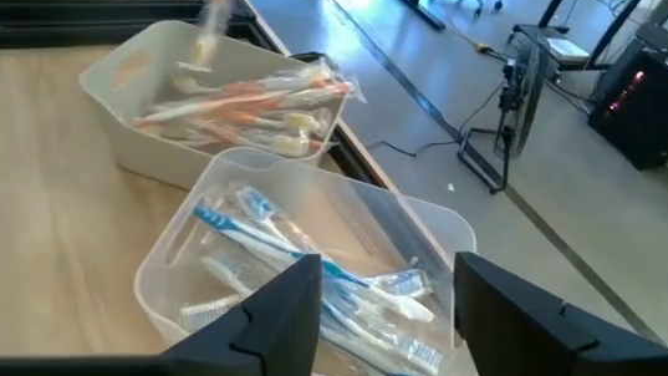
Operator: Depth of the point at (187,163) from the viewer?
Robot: Relative to the camera, the point at (187,163) sits at a depth of 33.9 centimeters.
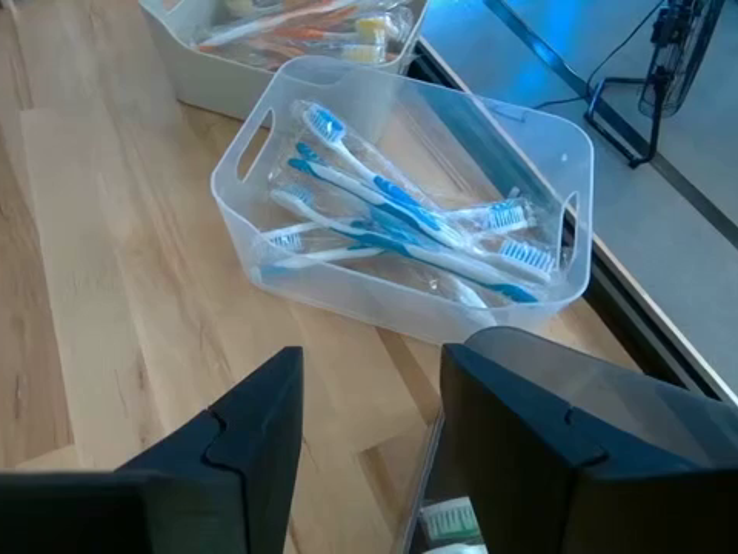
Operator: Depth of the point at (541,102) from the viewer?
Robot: Relative to the camera, the point at (541,102) sits at a depth of 184.7 centimeters.
